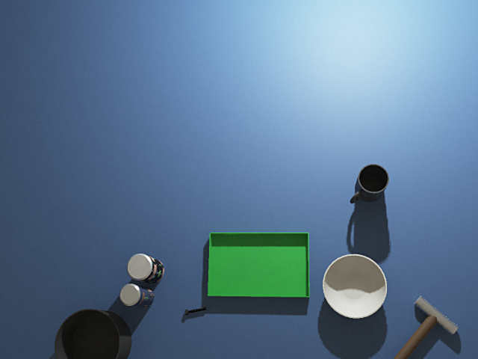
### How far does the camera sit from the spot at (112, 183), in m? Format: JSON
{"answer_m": 1.55}

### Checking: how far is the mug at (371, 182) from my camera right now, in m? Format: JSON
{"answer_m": 1.46}

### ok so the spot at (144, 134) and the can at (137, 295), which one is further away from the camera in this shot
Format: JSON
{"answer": "spot at (144, 134)"}

